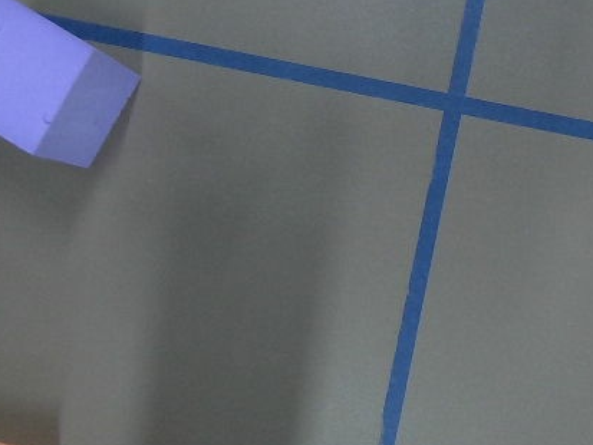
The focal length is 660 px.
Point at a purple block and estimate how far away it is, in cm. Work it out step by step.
Position in the image: (16, 73)
Edges: (2, 137), (65, 31)
Span in pixels = sqrt((65 - 2)^2 + (137 - 31)^2) = 123 px
Actual span ≈ 6.0 cm
Distance from the camera = focal length * actual span / span in pixels = 660 * 6.0 / 123 = 32.2 cm
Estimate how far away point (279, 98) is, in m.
0.377
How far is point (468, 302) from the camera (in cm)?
37.3
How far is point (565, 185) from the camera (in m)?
0.374
